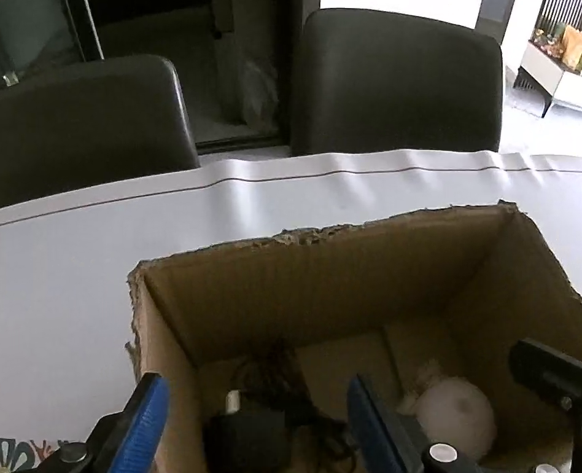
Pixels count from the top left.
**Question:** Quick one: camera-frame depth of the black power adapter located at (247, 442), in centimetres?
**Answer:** 21.8 centimetres

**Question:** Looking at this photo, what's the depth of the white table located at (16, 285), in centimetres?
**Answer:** 32.8 centimetres

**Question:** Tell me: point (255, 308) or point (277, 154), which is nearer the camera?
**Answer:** Point (255, 308)

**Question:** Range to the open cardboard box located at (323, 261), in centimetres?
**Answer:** 19.7 centimetres

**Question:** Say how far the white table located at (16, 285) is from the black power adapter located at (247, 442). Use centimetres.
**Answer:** 30.3 centimetres

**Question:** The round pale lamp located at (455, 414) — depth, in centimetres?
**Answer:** 23.1 centimetres

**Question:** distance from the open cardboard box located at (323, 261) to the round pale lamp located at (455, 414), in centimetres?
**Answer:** 15.6 centimetres

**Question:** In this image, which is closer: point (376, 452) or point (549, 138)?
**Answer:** Point (376, 452)

